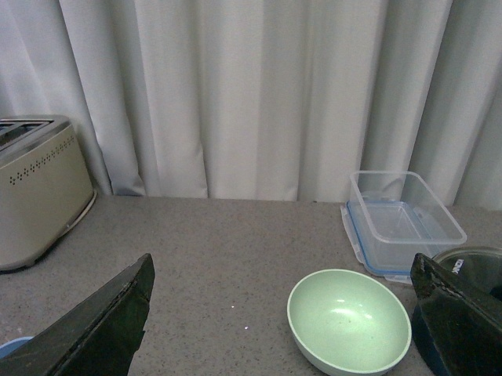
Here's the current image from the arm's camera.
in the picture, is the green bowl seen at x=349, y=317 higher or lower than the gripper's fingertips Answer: lower
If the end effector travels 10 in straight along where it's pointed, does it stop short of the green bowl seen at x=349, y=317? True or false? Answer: false
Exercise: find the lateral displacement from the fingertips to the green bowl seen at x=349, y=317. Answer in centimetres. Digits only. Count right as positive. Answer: 12.0
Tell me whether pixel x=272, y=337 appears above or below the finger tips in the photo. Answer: below
